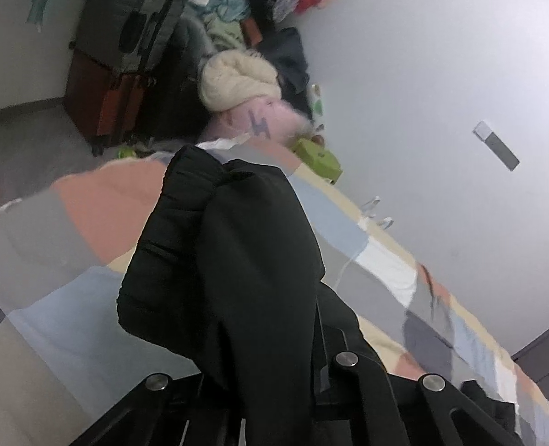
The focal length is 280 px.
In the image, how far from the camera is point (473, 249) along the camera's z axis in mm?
1454

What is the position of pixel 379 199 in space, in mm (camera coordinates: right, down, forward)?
(646, -147, 1652)

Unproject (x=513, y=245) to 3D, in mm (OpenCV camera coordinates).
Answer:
(1512, 138, 1304)

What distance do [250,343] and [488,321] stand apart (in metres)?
2.23

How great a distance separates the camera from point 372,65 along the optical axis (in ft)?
4.56

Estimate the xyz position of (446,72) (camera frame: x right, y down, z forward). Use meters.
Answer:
(0.954, -0.866, 1.211)

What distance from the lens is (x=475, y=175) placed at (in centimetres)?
132.3

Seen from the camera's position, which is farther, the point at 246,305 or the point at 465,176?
the point at 465,176

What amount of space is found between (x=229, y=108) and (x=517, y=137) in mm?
1652

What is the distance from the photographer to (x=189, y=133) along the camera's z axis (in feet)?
5.32

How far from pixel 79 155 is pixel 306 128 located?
1250mm

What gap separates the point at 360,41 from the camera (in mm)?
1364

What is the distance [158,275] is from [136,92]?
4.780ft

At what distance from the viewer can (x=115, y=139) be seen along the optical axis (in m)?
1.31

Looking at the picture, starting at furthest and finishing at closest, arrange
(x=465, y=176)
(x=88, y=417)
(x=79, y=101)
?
(x=465, y=176) → (x=79, y=101) → (x=88, y=417)

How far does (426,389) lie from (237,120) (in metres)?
1.47

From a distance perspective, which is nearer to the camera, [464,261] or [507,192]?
[507,192]

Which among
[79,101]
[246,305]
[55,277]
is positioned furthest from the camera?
[79,101]

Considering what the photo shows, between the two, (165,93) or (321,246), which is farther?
(165,93)

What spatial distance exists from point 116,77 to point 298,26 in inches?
44.87

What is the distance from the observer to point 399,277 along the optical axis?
25.93 inches

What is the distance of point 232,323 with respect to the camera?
7.2 cm

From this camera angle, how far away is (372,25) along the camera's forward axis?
4.237ft
